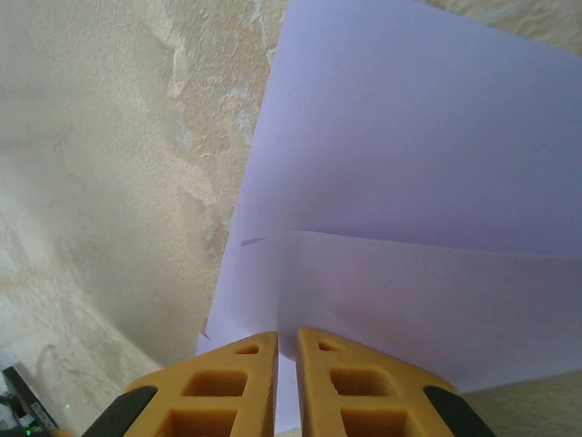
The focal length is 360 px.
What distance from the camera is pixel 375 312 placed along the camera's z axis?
7.5cm

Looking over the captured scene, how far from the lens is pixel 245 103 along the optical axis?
0.260ft

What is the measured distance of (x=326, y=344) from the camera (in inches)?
3.21

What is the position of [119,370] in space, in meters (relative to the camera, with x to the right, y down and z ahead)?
(-0.090, 0.082, 0.188)

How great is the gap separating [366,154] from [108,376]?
20.8 cm

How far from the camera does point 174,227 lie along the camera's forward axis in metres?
0.112

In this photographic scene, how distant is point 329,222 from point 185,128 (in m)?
0.047

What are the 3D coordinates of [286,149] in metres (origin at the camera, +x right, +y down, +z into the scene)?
(0.000, -0.014, 0.075)

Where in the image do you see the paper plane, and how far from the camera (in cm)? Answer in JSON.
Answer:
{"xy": [409, 182], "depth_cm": 6.2}

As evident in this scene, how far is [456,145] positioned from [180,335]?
117 millimetres

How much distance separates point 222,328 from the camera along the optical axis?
113 mm

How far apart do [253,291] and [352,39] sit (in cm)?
6.5

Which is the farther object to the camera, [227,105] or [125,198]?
[125,198]

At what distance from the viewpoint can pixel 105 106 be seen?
0.115m

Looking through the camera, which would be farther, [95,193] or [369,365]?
[95,193]

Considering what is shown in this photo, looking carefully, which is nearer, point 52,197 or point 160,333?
point 160,333

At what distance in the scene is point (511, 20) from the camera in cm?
4.7

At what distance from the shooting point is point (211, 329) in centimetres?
11.8
